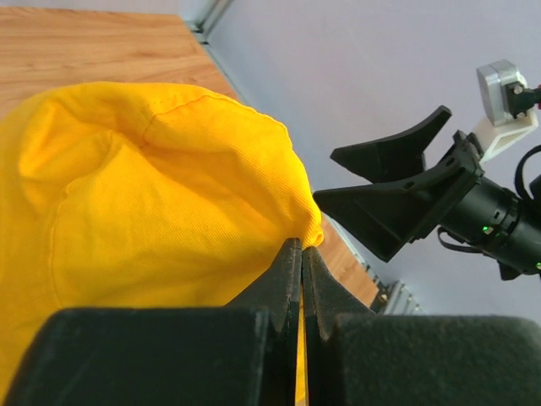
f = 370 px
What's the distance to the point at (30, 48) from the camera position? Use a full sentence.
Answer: The distance from the camera to the point at (30, 48) is 51.6 cm.
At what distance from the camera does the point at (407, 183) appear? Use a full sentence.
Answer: Looking through the camera, the point at (407, 183) is about 26.0 cm away.
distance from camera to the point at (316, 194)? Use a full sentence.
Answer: From the lens, the point at (316, 194) is about 29.3 cm away.
